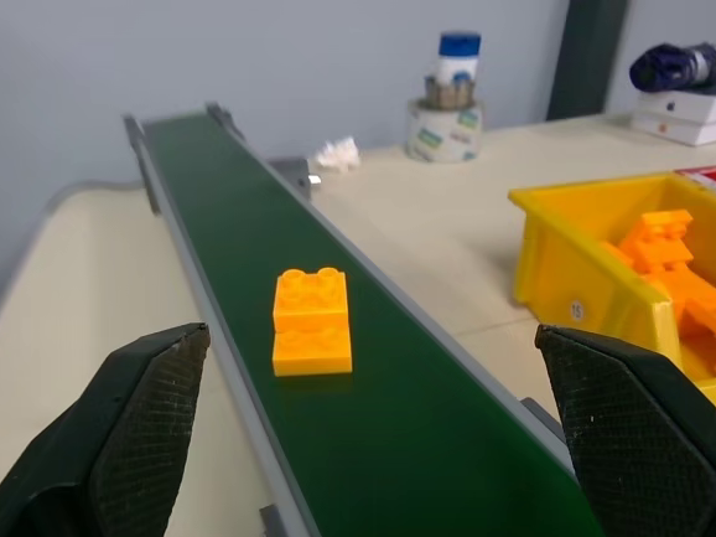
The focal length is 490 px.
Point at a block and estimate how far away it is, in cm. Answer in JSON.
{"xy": [312, 320], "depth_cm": 18.6}
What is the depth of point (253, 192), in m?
0.353
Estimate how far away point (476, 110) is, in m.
0.569
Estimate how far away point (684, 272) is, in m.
0.305
